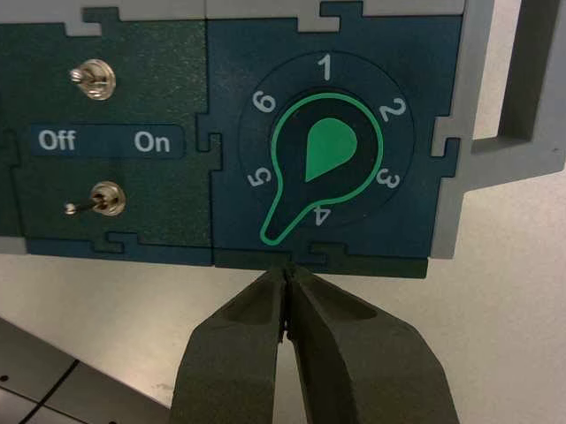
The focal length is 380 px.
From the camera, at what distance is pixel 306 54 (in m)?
0.15

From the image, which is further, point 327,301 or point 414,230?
point 414,230

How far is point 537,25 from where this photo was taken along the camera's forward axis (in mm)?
151

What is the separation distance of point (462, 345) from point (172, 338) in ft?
0.71

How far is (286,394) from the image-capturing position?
302 mm

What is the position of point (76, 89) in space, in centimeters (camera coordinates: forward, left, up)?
(16.0, 9.1, 5.4)

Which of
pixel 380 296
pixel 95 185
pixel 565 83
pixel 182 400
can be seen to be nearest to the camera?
pixel 182 400

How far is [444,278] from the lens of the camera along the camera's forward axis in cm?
26.3

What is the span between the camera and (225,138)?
16.2 centimetres

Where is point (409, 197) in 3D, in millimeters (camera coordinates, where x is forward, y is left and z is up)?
(163, -54, 6)

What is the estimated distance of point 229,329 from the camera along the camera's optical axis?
8.2 centimetres

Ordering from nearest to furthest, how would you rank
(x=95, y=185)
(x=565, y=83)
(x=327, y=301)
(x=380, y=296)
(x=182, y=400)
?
1. (x=182, y=400)
2. (x=327, y=301)
3. (x=565, y=83)
4. (x=95, y=185)
5. (x=380, y=296)

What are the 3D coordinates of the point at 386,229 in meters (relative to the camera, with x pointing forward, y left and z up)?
(0.168, -0.045, -0.008)

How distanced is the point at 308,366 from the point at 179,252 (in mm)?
92

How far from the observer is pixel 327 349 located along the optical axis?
0.278 ft

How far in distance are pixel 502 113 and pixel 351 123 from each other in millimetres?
84

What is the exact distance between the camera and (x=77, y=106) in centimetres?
16.2

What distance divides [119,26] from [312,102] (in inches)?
3.49

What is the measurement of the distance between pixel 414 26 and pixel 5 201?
201 mm

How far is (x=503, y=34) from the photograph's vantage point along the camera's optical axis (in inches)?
7.94

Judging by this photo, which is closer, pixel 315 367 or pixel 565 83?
pixel 315 367

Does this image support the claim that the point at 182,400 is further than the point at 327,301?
No

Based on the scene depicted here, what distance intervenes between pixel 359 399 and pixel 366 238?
0.344 feet
